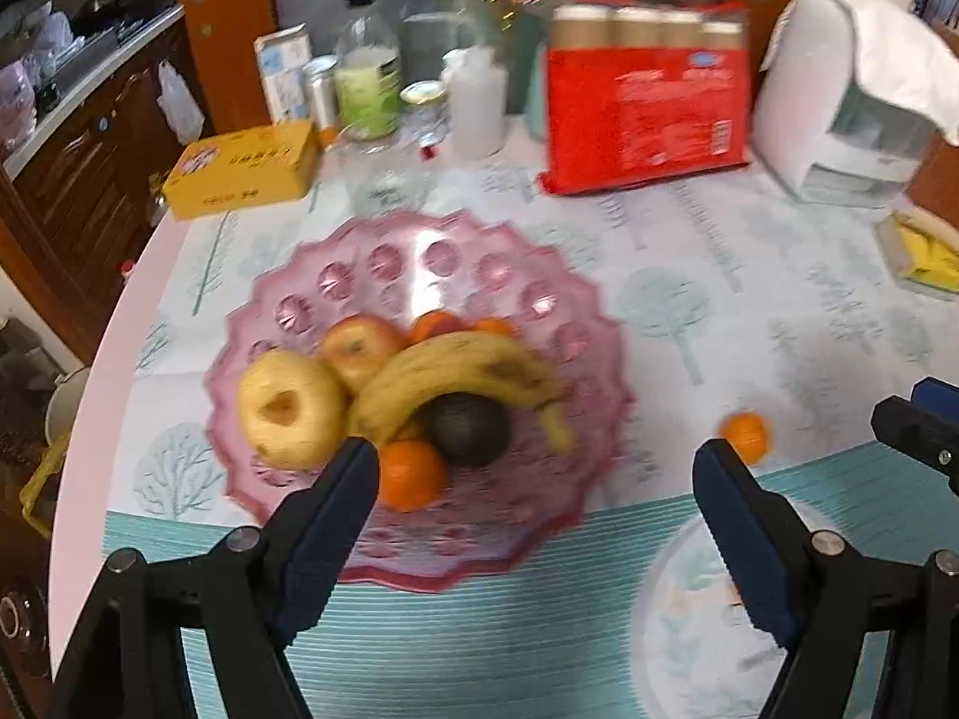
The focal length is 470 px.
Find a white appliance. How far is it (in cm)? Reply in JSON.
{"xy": [832, 142], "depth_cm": 45.4}
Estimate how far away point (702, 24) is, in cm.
43.7
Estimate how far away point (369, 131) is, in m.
0.489
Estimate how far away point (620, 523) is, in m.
0.296
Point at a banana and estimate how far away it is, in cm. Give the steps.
Pixel: (496, 367)
Opposite edges: (364, 386), (562, 394)
Span in the image = sqrt((562 - 364)^2 + (394 - 386)^2) = 198 px
Physical span ≈ 11.7 cm
Depth = focal length * physical span / span in the image = 470 * 11.7 / 198 = 27.8 cm
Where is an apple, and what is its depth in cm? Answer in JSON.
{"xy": [292, 401], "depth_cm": 23.9}
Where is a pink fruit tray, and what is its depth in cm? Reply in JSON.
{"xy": [399, 266], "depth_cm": 36.5}
